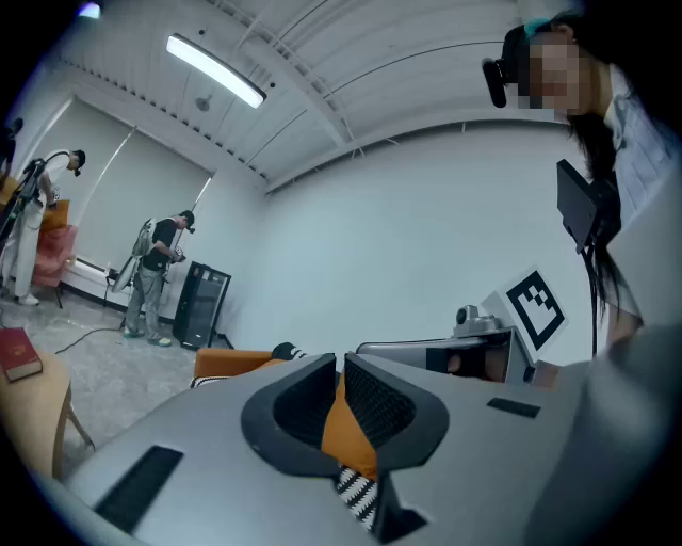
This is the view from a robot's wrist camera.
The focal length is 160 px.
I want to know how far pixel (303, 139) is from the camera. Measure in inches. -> 65.8 in
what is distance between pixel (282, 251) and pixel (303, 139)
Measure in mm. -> 1475 mm
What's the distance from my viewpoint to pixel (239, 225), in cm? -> 244.2 cm
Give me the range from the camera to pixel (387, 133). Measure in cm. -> 121.5 cm
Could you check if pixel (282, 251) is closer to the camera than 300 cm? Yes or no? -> Yes
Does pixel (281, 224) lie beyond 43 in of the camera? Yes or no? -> Yes
